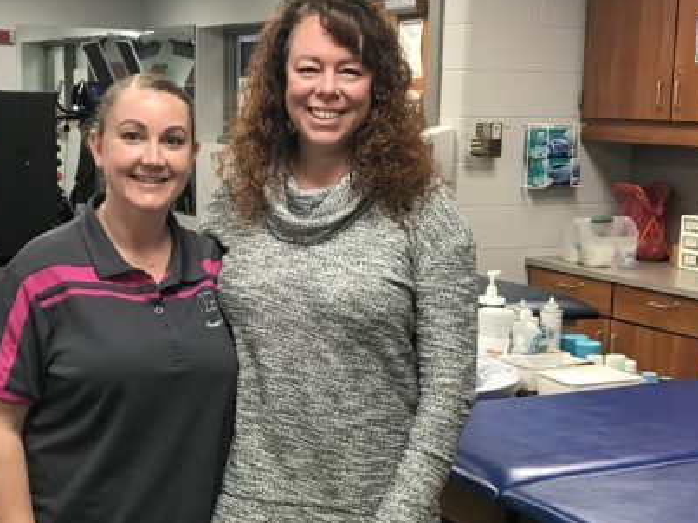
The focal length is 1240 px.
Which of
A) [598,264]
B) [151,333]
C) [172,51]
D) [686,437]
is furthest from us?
[172,51]

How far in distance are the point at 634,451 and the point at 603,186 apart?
388cm

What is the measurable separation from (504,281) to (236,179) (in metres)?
3.14

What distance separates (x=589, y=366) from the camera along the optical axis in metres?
3.26

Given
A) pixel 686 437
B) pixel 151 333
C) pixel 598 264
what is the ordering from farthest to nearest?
pixel 598 264 → pixel 686 437 → pixel 151 333

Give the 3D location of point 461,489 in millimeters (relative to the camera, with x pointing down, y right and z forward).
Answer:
(410, 203, 2200)

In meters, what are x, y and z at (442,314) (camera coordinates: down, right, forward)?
(0.07, 0.13, 1.72)

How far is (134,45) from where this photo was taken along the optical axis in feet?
34.6

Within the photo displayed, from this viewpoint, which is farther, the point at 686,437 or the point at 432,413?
the point at 686,437

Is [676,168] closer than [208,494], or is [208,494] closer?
[208,494]

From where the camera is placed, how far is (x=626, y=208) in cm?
586

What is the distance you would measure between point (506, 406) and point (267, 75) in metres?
0.98

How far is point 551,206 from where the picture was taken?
5811mm

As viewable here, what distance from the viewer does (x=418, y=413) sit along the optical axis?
1724 millimetres

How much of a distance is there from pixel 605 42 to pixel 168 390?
4353mm

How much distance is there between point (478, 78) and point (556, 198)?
71 centimetres

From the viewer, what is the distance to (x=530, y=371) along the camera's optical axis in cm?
313

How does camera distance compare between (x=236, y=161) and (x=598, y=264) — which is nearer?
(x=236, y=161)

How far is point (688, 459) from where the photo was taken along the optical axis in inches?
85.4

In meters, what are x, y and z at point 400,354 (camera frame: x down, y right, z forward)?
(0.13, 0.07, 1.73)

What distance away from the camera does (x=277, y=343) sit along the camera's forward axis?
171cm

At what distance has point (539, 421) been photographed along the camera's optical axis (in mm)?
2385

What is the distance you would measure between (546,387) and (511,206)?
2.72 meters
